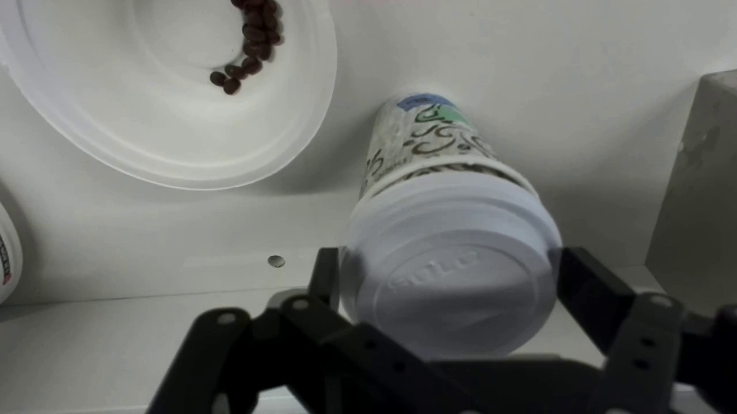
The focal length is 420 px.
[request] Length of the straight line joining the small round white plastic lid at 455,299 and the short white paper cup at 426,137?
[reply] Approximately 69mm.
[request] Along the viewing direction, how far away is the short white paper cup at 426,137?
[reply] Approximately 178mm.
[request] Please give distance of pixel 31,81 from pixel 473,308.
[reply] Approximately 227mm.
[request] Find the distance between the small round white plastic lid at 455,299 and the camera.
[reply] Approximately 149mm.
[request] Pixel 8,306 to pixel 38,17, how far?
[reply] Approximately 292mm.
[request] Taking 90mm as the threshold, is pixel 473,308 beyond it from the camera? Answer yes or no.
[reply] Yes.
